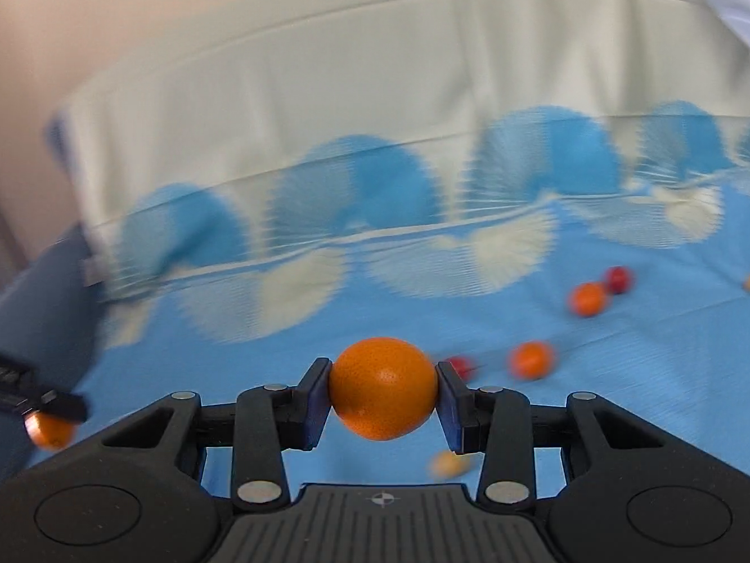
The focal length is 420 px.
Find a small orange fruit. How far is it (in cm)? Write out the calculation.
Pixel: (384, 385)
Edges: (329, 389), (437, 389)
Span in pixels = 437 - 329 = 108 px
True span: about 3.1 cm
Depth = focal length * true span / span in pixels = 420 * 3.1 / 108 = 12.1 cm
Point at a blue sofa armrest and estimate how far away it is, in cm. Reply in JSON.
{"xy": [46, 319], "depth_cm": 48.3}
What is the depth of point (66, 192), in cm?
77.9
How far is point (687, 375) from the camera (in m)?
0.30
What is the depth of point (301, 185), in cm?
59.2
